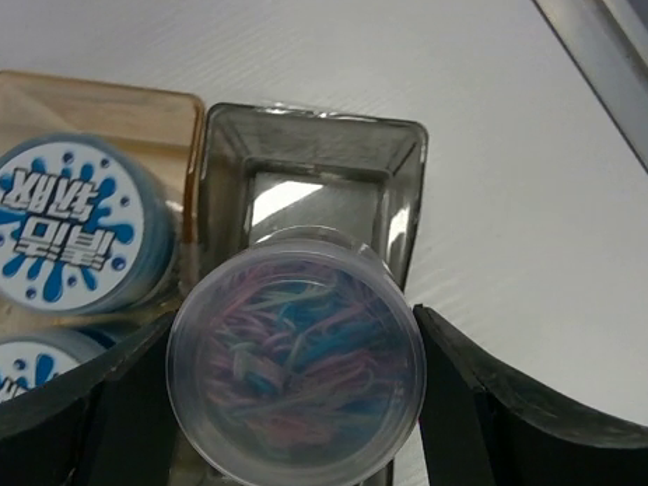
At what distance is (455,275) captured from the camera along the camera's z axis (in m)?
0.26

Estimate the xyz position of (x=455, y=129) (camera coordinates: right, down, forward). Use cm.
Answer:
(6.3, -5.5, 26.8)

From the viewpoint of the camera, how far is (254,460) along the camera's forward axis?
131 mm

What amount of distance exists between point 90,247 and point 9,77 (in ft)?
0.24

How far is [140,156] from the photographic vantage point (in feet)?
0.65

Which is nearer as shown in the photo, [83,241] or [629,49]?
[83,241]

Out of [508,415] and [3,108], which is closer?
[508,415]

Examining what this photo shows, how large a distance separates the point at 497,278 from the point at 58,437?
222 mm

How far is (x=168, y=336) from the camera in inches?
5.03

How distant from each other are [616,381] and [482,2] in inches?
7.64

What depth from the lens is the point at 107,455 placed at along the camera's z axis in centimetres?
9.1

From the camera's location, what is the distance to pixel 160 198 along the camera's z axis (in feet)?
0.64

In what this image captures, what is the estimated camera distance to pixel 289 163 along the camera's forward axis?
0.846 ft

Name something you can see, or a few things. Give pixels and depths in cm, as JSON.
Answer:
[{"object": "amber tray", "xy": [80, 100], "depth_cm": 19.9}, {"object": "dark tray", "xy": [317, 142], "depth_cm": 22.7}]

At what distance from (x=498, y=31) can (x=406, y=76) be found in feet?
0.17

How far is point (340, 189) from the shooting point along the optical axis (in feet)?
0.86

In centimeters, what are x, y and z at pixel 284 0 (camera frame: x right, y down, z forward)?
(-1.9, -11.9, 27.3)

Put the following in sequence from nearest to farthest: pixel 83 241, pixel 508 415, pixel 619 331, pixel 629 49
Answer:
pixel 508 415
pixel 83 241
pixel 619 331
pixel 629 49
